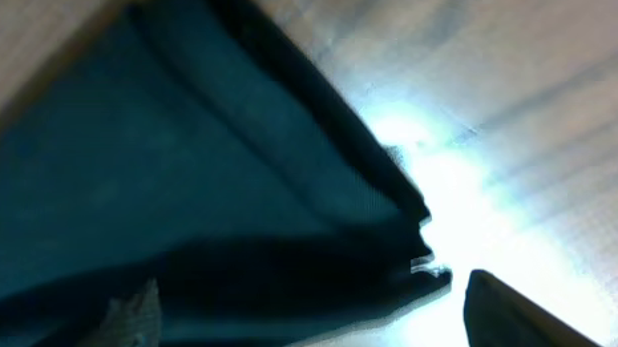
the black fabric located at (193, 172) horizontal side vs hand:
left
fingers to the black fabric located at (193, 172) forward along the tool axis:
2.5 in
